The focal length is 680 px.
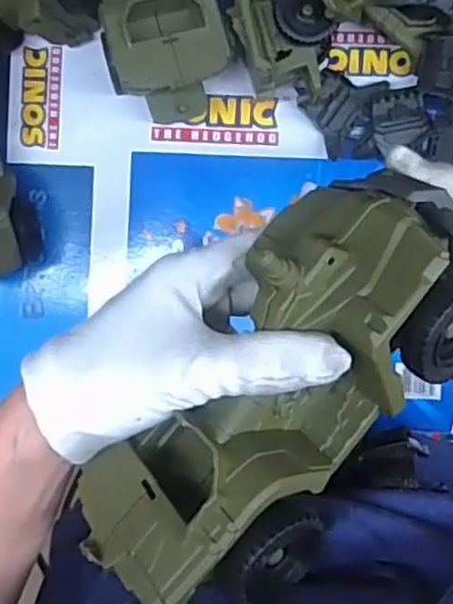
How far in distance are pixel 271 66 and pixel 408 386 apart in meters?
0.258

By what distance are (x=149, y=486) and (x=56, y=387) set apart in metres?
0.053

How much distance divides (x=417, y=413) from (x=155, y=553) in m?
0.324

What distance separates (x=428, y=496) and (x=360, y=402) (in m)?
0.093

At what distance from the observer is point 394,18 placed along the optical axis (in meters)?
0.450

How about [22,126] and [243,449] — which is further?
[22,126]

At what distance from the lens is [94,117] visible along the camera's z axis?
0.517 meters

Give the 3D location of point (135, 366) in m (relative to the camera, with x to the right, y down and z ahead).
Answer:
(-0.035, 0.024, 0.260)

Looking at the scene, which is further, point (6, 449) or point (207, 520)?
point (6, 449)

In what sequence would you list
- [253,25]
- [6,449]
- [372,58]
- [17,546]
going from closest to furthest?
[6,449] → [17,546] → [253,25] → [372,58]

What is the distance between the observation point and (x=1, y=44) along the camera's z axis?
1.554 feet

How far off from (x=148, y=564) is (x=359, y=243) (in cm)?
14.1

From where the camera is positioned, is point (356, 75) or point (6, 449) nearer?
point (6, 449)

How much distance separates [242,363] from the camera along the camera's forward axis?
24.6 cm

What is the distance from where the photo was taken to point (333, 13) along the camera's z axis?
1.344 feet

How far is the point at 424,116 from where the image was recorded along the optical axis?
48.2 centimetres

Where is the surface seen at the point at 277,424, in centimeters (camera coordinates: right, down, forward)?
(2.1, 5.0, 28.1)

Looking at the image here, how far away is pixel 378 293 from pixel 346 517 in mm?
127

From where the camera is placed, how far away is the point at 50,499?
0.299 metres

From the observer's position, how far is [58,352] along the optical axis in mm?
273

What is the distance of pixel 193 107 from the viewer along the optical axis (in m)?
0.480

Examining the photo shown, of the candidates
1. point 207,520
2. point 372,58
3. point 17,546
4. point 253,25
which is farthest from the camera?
point 372,58

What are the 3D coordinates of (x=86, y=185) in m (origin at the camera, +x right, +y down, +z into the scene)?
(-0.109, -0.091, 0.525)
